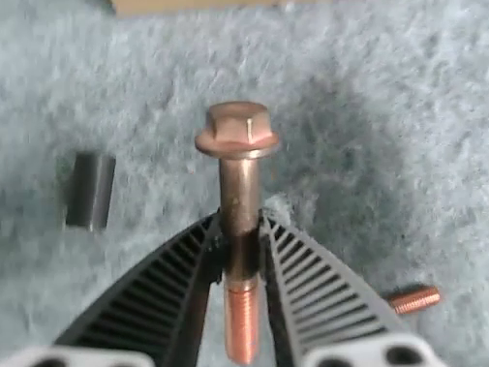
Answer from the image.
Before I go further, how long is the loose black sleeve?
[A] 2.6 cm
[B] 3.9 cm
B
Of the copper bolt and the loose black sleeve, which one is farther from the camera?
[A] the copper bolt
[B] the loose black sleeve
B
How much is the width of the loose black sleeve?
2.0 cm
